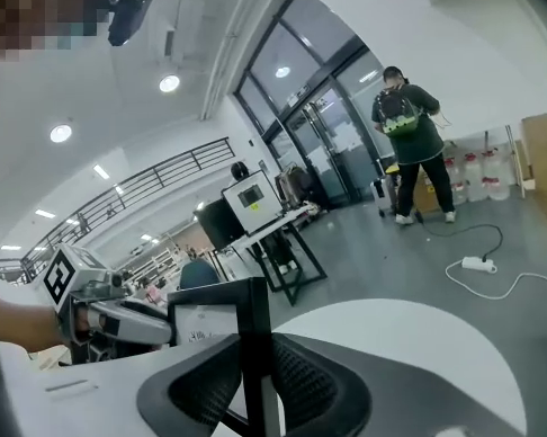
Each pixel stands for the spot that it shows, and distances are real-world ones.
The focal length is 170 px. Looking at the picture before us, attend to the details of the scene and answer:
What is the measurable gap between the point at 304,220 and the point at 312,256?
2.75 meters

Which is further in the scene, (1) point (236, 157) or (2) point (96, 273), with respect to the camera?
(1) point (236, 157)

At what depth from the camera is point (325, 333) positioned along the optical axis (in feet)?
1.03

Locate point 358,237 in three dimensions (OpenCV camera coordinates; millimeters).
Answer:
(1154, 223, 2213)

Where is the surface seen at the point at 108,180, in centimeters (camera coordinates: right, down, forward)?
(-472.1, -133.0, 372.6)

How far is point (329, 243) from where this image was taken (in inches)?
97.89

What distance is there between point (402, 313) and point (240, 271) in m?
3.44

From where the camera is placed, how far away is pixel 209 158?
17.410 ft

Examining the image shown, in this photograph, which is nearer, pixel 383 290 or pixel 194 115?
pixel 383 290

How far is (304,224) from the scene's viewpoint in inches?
165.92

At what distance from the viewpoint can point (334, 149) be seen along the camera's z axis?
3.58m

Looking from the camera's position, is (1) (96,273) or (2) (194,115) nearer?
(1) (96,273)

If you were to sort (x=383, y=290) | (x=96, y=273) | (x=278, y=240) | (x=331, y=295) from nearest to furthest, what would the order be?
(x=96, y=273)
(x=383, y=290)
(x=331, y=295)
(x=278, y=240)

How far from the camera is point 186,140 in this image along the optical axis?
505.0 centimetres

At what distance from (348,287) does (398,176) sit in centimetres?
213.1

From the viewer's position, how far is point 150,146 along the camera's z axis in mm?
4436

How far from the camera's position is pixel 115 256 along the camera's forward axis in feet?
13.80

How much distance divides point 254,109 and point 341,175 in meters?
3.16

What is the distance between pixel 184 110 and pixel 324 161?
15.155 feet

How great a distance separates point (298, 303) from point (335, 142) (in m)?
3.31

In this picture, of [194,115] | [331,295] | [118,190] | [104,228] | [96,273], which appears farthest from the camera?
[194,115]

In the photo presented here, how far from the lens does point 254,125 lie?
16.121ft

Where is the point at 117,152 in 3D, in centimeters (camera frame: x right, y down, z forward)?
(-453.5, -219.8, 387.7)
